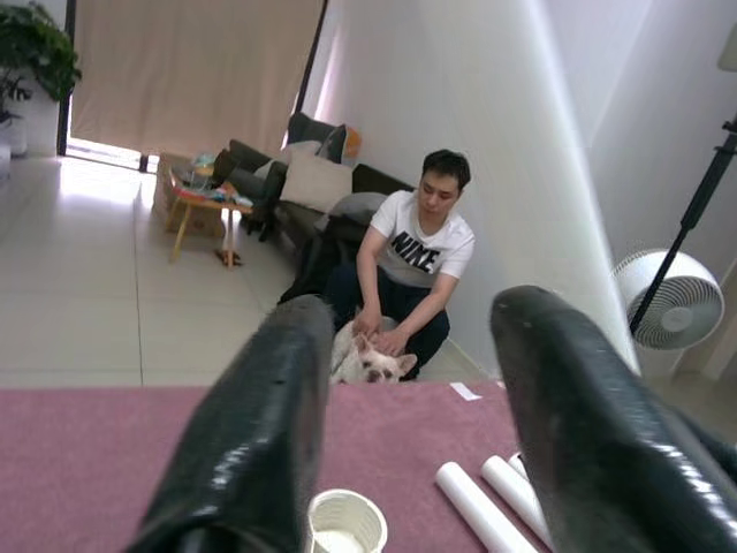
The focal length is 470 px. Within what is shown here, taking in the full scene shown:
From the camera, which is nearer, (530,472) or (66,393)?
(530,472)

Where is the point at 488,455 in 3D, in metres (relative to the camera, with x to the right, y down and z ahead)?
(0.149, 0.230, 0.596)

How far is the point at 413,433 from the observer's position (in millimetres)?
601

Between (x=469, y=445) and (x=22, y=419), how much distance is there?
496mm

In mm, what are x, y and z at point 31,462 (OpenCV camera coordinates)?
(-295, 162, 405)

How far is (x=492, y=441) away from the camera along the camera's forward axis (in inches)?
24.85

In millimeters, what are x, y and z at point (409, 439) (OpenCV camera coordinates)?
(46, 206, 587)

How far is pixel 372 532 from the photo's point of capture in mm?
410

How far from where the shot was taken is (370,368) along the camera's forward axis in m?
1.454

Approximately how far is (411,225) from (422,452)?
4.176 feet

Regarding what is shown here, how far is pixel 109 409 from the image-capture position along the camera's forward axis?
0.488 meters

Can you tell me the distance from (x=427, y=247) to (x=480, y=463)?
1237 mm

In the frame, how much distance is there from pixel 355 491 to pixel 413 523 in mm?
65

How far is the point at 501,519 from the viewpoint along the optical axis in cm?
46.1

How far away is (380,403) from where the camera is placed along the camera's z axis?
64.6 centimetres

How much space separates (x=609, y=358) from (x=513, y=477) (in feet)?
1.699

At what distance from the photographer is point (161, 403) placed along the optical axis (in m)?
0.516

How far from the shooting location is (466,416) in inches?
26.74

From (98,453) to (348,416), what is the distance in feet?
0.914
